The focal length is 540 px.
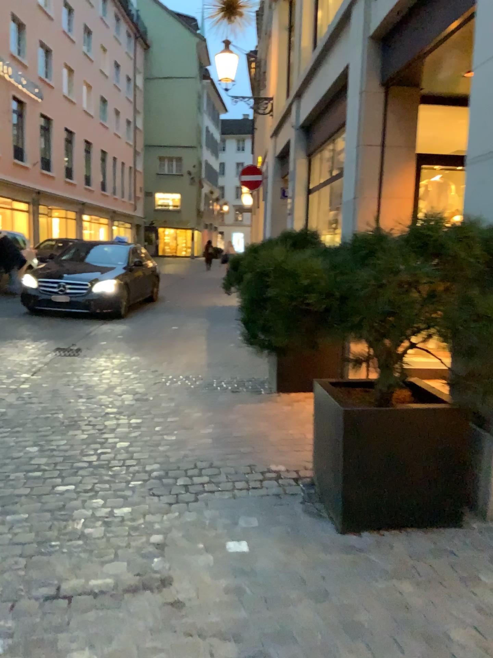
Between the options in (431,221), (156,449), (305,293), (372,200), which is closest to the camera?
(305,293)

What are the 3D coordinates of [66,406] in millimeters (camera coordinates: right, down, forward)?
(-1445, 681, 4406)

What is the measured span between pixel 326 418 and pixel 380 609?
0.91 metres

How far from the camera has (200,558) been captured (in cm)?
228

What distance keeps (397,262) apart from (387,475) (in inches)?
38.5

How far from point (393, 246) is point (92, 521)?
188 cm

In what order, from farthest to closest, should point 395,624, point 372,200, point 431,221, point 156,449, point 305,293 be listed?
point 372,200 > point 156,449 > point 431,221 > point 305,293 > point 395,624

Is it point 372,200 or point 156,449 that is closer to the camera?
point 156,449

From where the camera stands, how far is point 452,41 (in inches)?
145

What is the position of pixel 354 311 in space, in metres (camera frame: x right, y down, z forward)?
(0.45, -0.04, 2.25)

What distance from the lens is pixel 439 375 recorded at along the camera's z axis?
2500 mm

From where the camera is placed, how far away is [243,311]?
9.04 ft

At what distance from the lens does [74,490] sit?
2.90 metres

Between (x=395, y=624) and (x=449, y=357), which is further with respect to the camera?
(x=449, y=357)

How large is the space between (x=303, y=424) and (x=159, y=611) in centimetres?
226

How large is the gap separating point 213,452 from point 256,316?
1217 millimetres

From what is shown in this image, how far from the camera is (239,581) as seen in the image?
6.97 feet

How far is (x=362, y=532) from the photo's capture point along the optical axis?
2.50m

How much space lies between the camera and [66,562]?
7.32ft

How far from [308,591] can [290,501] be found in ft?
2.52

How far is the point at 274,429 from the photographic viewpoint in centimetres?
393

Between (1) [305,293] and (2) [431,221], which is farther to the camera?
(2) [431,221]

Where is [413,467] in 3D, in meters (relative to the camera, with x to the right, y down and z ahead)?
(0.77, 0.67, 2.50)
